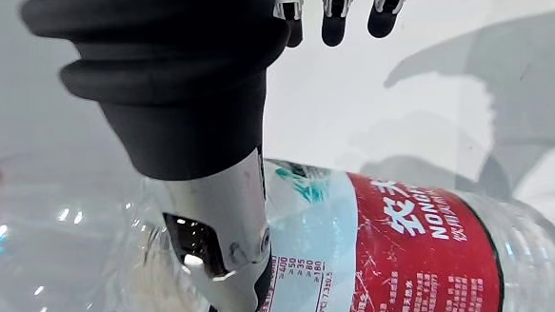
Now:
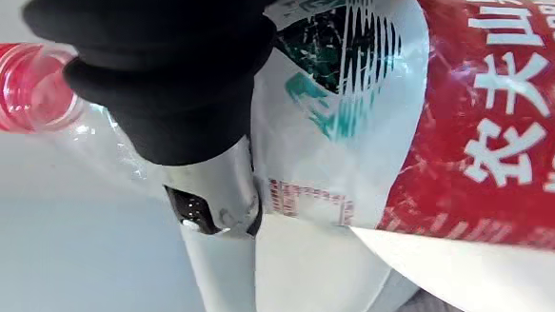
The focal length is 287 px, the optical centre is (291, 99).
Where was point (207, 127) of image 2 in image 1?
on the gripper
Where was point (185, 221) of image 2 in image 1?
on the gripper
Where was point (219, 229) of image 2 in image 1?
on the gripper
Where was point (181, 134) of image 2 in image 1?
on the gripper
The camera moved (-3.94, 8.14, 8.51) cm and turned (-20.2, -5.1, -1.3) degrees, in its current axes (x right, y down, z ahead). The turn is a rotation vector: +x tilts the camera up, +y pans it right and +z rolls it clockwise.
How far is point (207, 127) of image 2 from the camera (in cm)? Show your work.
Same point in image 1: it moves with the camera, so can't triangulate
Depth ≈ 6.5 cm
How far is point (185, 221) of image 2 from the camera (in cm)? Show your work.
Same point in image 1: it moves with the camera, so can't triangulate
Depth ≈ 8.2 cm
